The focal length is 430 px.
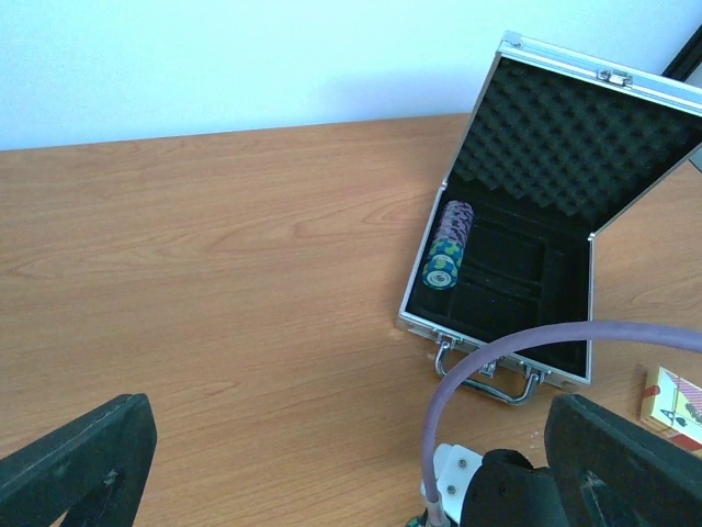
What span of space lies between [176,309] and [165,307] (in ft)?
0.037

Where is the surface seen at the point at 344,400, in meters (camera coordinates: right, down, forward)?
(-0.002, 0.133, 0.423)

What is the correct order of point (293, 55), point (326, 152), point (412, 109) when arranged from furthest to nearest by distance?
point (412, 109), point (326, 152), point (293, 55)

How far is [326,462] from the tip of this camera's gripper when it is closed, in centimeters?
32.7

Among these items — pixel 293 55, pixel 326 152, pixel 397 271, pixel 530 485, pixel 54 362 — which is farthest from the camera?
pixel 326 152

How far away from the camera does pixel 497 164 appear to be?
512mm

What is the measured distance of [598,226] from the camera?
52.4 cm

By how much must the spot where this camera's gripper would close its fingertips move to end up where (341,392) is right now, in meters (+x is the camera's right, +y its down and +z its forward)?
(-0.006, 0.092, 0.332)

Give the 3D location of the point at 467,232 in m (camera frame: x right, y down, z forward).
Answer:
(0.147, -0.041, 0.522)

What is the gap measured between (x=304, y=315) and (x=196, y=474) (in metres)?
0.183

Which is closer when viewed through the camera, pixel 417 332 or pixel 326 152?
pixel 417 332

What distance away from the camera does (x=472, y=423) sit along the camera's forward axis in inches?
16.73

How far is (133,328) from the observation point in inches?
17.24

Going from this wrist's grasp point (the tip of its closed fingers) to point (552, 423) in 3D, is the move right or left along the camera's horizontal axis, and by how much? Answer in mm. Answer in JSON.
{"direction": "right", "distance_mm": 44}

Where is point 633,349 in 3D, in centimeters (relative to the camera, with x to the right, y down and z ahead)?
(33.5, 9.8, 49.6)

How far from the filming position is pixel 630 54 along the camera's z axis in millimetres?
736

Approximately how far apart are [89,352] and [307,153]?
37.5 centimetres

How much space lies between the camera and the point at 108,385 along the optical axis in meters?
0.403

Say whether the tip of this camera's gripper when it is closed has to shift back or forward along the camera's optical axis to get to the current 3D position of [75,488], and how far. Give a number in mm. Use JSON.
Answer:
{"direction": "back", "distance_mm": 26}

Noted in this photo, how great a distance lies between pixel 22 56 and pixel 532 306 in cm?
65.4

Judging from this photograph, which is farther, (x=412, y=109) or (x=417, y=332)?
(x=412, y=109)

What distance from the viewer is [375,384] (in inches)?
17.17

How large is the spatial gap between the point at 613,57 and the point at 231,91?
646mm

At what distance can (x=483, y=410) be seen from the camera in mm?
434

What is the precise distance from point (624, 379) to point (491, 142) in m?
0.303

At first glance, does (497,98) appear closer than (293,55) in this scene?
Yes

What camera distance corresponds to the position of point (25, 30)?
469 millimetres
